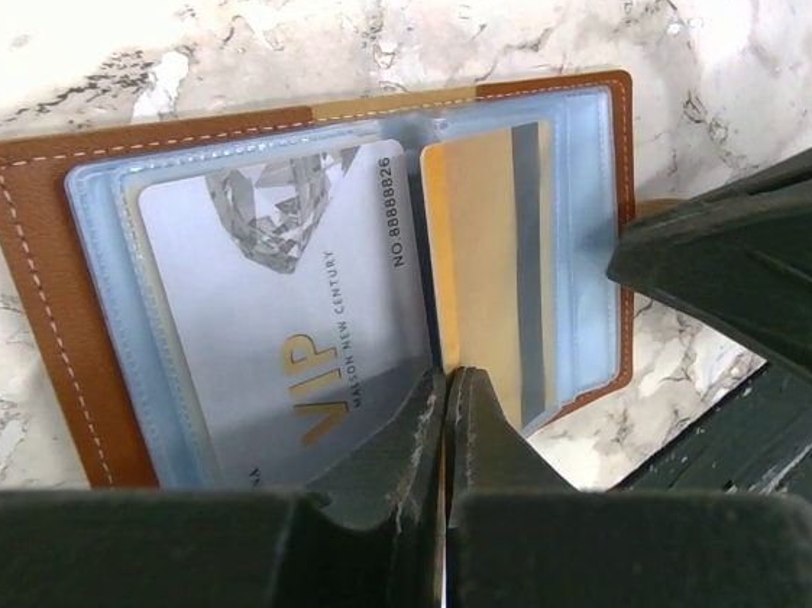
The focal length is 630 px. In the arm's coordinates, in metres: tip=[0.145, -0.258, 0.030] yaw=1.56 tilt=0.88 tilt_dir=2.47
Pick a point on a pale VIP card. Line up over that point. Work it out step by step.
Pale VIP card: at (282, 241)
Going straight down, the gripper lands at: (411, 360)
Gap right in the picture ≈ -0.036 m
Gap up in the picture ≈ 0.036 m
Picture right, in the arm's axes = (cos(yaw), sin(yaw)) = (cos(1.56), sin(1.56)) = (0.011, 1.000)
Picture up, in the arm's axes = (-sin(yaw), cos(yaw)) = (-1.000, 0.011)
Move = gap right × picture right + gap up × picture up = -0.036 × (0.011, 1.000) + 0.036 × (-1.000, 0.011) = (-0.036, -0.036) m
Goal = tip + move = (0.145, -0.258) + (-0.036, -0.036) = (0.109, -0.294) m
Length of the move = √((-0.036)² + (-0.036)²) = 0.051 m
Lined up already (within 0.02 m)? 0.051 ≥ 0.02, so no
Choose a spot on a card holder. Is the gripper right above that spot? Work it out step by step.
Card holder: at (90, 216)
Going straight down, the gripper lands at: (411, 360)
Gap right in the picture ≈ -0.069 m
Gap up in the picture ≈ 0.041 m
Picture right, in the arm's axes = (cos(yaw), sin(yaw)) = (cos(1.56), sin(1.56)) = (0.011, 1.000)
Picture up, in the arm's axes = (-sin(yaw), cos(yaw)) = (-1.000, 0.011)
Move = gap right × picture right + gap up × picture up = -0.069 × (0.011, 1.000) + 0.041 × (-1.000, 0.011) = (-0.042, -0.069) m
Goal = tip + move = (0.145, -0.258) + (-0.042, -0.069) = (0.103, -0.327) m
Length of the move = √((-0.042)² + (-0.069)²) = 0.081 m
Lined up (within 0.02 m)? 0.081 ≥ 0.02, so no
